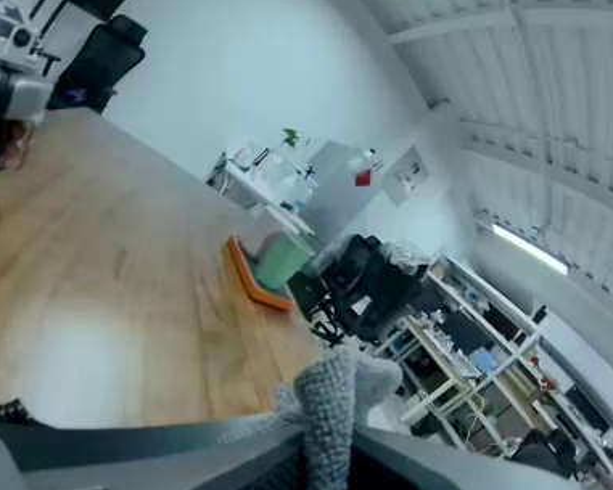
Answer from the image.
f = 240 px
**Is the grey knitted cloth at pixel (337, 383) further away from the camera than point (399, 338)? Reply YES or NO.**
NO

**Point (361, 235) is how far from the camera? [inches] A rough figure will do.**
111 inches

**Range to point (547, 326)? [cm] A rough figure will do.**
240 centimetres

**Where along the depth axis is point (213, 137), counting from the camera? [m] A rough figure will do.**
2.02 metres

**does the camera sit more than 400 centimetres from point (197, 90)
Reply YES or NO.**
NO

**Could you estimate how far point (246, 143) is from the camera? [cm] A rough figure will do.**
213 centimetres

